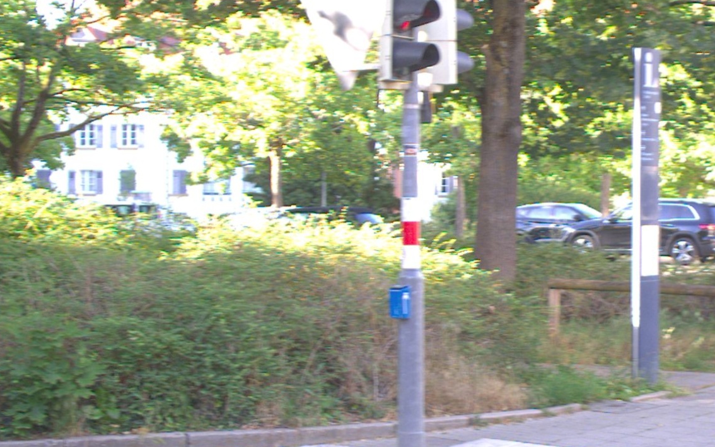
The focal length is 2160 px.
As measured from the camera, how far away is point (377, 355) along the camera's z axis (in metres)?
15.0

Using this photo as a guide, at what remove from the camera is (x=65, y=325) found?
13.6 m

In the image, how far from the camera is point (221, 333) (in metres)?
14.0

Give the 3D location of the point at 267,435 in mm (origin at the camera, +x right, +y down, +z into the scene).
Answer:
(-576, 1353, 13884)

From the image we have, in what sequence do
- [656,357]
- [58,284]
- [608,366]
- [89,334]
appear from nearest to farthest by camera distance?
[89,334] → [58,284] → [656,357] → [608,366]

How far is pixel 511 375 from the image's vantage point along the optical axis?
16.2 metres

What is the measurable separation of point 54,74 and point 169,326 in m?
26.3

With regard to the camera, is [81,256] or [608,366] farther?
[608,366]

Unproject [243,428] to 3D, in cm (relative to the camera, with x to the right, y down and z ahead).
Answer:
(-74, 132, 1402)

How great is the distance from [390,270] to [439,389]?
2.39m

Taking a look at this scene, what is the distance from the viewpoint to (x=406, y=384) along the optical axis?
1515 centimetres

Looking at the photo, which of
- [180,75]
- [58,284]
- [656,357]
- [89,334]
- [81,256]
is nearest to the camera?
[89,334]

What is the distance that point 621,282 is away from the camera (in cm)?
2059

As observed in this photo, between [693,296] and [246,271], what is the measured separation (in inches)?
263

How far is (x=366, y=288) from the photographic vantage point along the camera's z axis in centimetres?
1552

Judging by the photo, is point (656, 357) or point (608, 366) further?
point (608, 366)

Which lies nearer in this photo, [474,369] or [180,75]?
[474,369]

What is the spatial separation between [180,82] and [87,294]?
24.3 meters

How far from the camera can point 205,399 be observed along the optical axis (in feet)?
45.8

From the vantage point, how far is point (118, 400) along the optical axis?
13.8m

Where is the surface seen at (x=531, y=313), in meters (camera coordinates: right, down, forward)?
(1.47, 0.75, 18.17)

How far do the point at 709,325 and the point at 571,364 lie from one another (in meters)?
3.99

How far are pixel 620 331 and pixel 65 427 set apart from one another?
8.56 m
